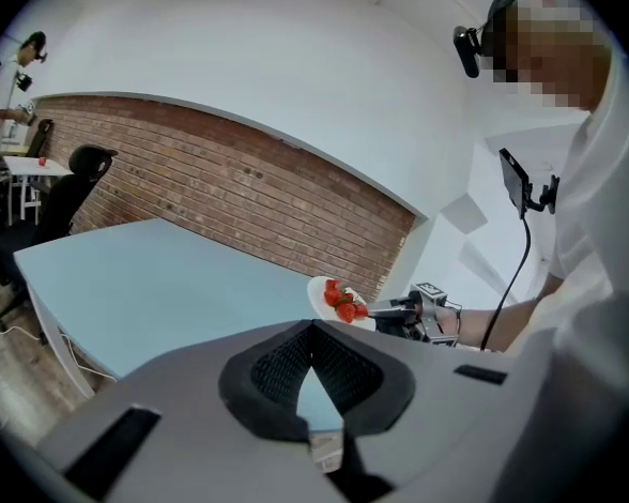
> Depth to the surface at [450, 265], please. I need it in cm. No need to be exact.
approx. 100 centimetres
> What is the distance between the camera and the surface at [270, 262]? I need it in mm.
approx. 940 millimetres
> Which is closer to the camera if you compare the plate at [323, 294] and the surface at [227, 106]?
the plate at [323, 294]
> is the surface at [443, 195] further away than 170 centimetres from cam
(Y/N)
N
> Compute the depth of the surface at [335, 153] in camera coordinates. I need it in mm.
approx. 725 millimetres
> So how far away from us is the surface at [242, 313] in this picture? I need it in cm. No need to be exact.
approx. 45 centimetres
